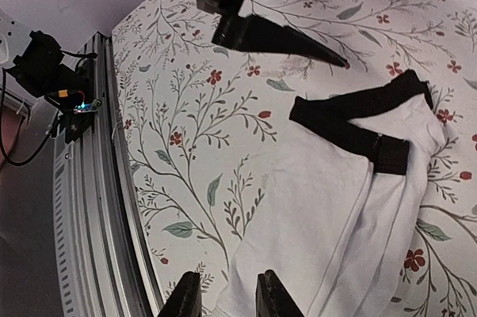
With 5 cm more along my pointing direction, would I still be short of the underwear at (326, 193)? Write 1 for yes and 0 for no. 1
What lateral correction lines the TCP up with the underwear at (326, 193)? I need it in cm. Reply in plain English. Looks like 6.2 cm right.
